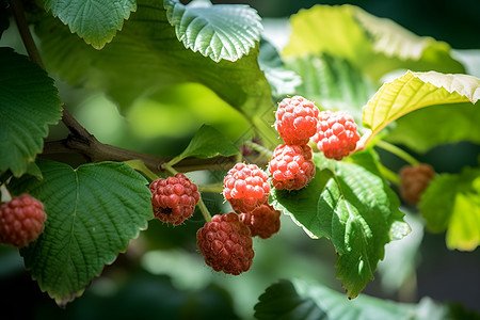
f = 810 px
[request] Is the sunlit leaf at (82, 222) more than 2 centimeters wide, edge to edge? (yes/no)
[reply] Yes.
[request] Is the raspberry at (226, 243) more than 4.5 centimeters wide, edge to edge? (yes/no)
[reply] No.
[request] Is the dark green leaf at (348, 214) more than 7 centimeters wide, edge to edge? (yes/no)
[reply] No.
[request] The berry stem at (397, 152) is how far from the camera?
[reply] 34.9 centimeters.
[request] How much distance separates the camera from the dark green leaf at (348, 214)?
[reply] 25.3 centimeters.
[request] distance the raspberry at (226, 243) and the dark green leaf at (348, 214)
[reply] 4.1 centimeters.
